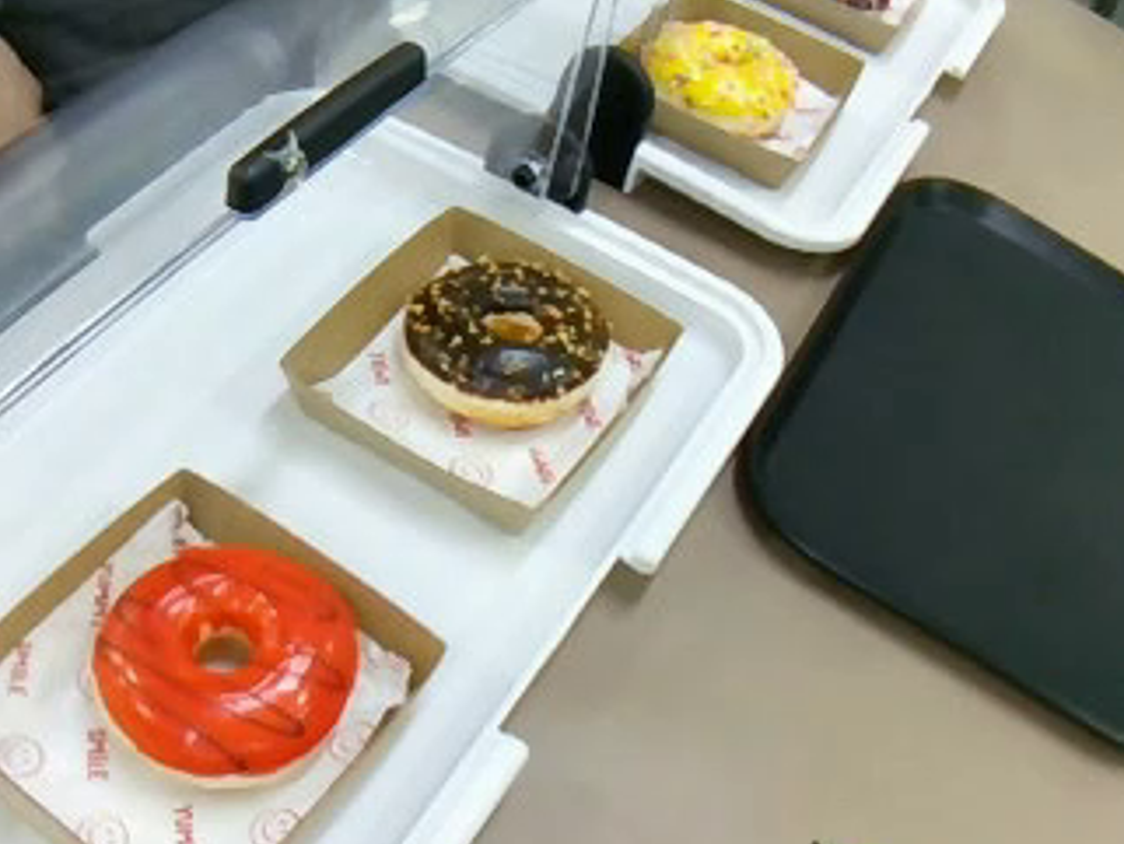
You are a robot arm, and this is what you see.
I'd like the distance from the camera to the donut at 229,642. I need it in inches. The camera is 17.7 inches from the donut at 229,642.
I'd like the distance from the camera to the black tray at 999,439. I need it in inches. The camera is 23.9 inches from the black tray at 999,439.
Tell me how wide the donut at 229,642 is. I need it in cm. About 9.0 centimeters.
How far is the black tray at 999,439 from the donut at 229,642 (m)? They're about 0.414 meters apart.
